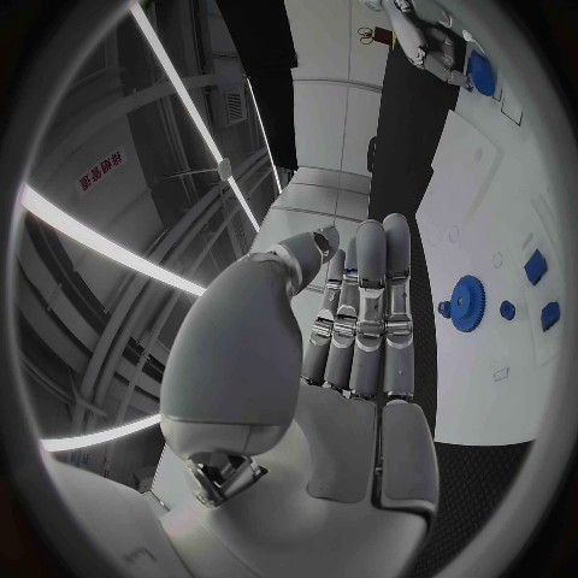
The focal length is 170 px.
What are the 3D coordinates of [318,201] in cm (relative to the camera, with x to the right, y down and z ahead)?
(34.8, -91.4, 202.1)

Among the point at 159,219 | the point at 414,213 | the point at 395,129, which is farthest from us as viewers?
the point at 159,219

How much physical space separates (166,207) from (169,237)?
2.294ft

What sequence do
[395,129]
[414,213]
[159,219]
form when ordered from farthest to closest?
1. [159,219]
2. [395,129]
3. [414,213]

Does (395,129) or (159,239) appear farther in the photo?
(159,239)

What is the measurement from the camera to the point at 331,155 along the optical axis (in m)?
1.574

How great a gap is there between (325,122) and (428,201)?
159.6 cm

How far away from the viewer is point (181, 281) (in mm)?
1474

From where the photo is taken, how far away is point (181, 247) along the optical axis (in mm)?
1807

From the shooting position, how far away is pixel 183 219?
1.726 meters

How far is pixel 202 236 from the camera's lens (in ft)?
7.071

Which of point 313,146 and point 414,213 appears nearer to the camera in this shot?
point 414,213

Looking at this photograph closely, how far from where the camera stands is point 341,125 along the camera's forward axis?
4.229ft

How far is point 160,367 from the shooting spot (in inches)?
74.01

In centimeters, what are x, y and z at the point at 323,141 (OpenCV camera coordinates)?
(33.7, -127.2, 148.3)

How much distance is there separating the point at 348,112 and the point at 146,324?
3.056 m

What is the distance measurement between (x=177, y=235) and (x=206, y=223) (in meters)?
0.534

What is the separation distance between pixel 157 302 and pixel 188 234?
866mm

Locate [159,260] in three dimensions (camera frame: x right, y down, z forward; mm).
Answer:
(-1505, -252, 1485)

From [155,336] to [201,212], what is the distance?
149.6 centimetres

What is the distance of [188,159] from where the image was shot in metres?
2.076

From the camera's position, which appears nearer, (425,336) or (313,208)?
(425,336)

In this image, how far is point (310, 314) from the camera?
1.176 m
